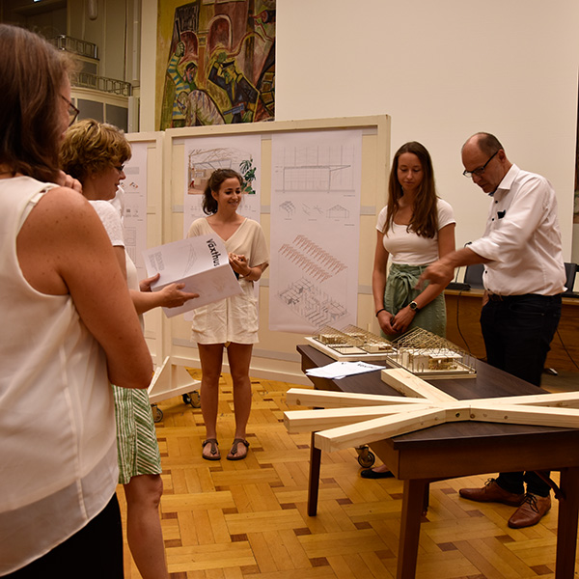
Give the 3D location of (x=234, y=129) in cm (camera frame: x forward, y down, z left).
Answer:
(503, -129, 45)

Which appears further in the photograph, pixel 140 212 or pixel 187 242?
pixel 140 212

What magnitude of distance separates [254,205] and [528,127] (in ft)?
12.3

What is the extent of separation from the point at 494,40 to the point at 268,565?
6.57 meters

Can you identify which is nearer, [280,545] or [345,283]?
[280,545]

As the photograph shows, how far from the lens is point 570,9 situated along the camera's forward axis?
22.0 ft

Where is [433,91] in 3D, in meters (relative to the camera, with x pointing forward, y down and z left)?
(7.56, -2.40, -1.75)

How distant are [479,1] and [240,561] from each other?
6.85 meters

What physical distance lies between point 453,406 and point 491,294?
136 cm

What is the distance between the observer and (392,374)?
2.25 meters

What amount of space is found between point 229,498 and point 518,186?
207 centimetres

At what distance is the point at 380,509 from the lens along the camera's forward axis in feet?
9.87

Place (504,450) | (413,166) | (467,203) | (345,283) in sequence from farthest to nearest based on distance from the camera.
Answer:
(467,203) → (345,283) → (413,166) → (504,450)

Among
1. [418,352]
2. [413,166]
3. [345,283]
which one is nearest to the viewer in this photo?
[418,352]

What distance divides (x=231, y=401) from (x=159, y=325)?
2.81 ft

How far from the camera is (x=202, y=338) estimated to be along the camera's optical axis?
3639mm

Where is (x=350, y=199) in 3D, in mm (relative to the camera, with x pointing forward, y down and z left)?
(4672, -675, -458)

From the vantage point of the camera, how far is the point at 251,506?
9.93 ft

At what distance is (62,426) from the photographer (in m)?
1.02

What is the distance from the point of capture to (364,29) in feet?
26.0

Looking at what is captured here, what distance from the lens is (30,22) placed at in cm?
1291

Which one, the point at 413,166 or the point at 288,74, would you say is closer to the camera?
the point at 413,166

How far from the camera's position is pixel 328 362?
268 centimetres
